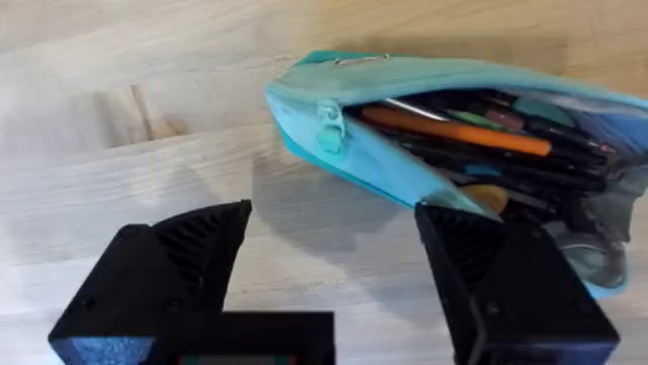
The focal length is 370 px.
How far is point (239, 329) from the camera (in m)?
0.120
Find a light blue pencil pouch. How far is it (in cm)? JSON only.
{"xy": [336, 80], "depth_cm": 20.7}
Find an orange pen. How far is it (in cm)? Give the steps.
Pixel: (383, 116)
Opposite edges: (362, 111), (549, 150)
Size in pixels = sqrt((549 - 362)**2 + (150 - 111)**2) = 191 px
Real size ~ 11.3 cm
Distance = focal length * real size / size in pixels = 370 * 11.3 / 191 = 21.9 cm
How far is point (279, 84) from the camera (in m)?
0.218
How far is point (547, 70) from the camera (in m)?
0.252
